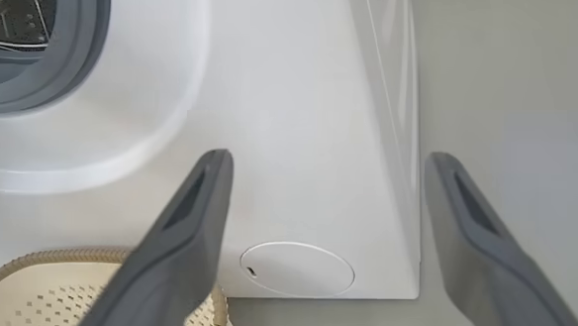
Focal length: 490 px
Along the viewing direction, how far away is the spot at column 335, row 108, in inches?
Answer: 11.9
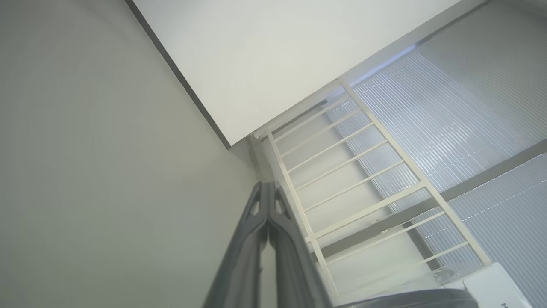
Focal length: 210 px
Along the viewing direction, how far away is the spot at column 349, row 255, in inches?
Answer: 47.2
